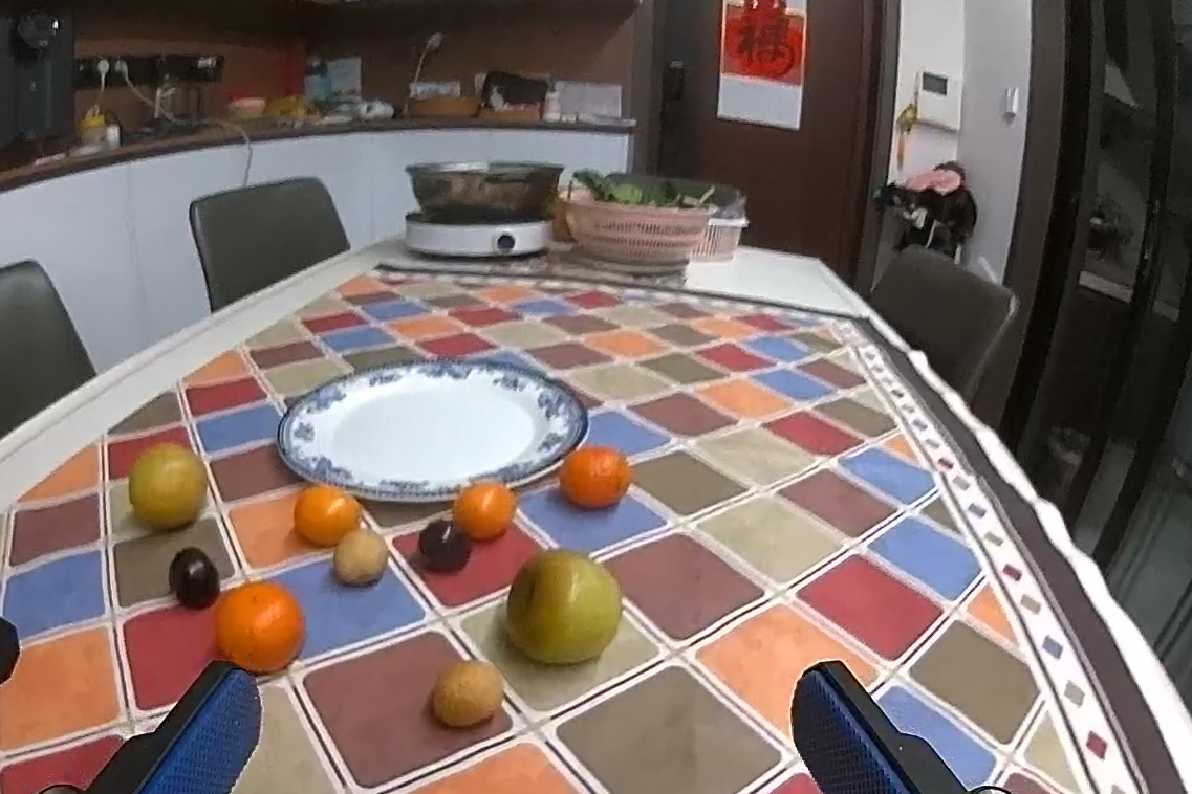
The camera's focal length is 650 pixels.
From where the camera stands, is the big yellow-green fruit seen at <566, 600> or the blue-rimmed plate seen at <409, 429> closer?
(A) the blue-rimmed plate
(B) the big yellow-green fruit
(B)

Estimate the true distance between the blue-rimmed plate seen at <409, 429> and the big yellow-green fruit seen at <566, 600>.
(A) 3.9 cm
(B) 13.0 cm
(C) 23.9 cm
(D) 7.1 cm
(C)

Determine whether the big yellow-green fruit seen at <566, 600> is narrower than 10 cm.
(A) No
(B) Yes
(B)

